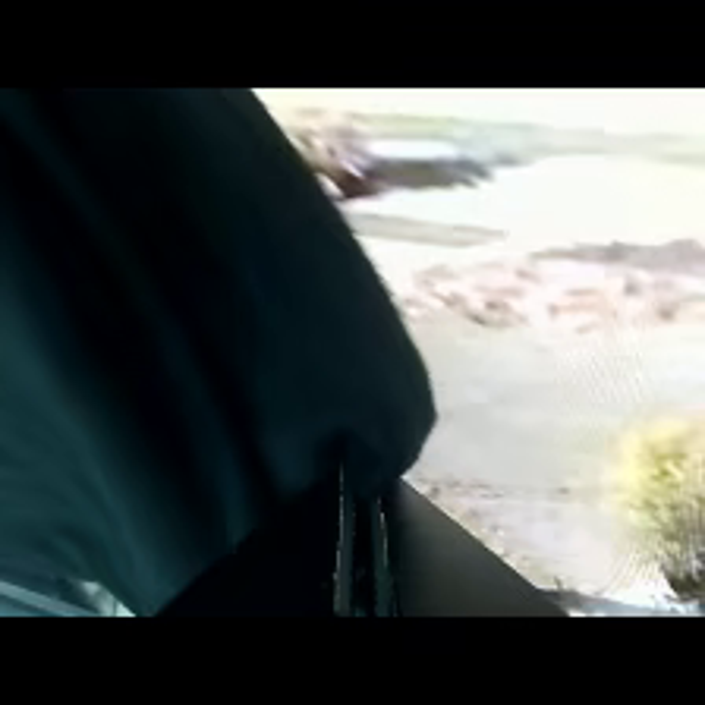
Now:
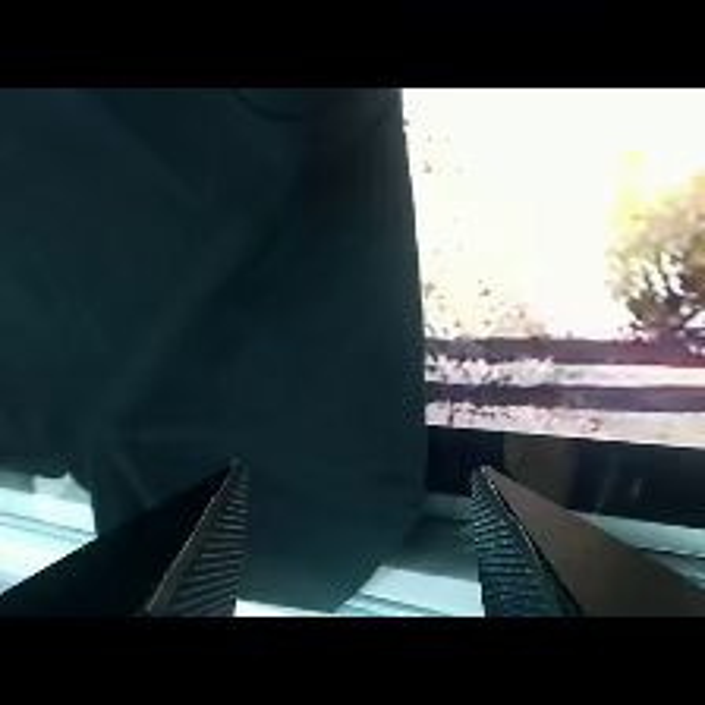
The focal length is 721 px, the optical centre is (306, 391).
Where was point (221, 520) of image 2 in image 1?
on the gripper
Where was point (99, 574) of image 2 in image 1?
on the gripper
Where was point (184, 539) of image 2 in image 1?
on the gripper
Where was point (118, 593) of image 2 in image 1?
on the gripper
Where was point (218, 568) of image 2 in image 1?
on the gripper
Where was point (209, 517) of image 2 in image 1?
on the gripper
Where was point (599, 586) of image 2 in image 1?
on the gripper
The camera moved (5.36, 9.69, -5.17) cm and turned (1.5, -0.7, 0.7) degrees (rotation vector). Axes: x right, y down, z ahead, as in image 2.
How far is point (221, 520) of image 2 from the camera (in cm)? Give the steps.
Same point in image 1: it moves with the camera, so can't triangulate
Estimated depth ~ 15.5 cm
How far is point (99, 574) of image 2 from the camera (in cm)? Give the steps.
Same point in image 1: it moves with the camera, so can't triangulate
Estimated depth ~ 11.4 cm
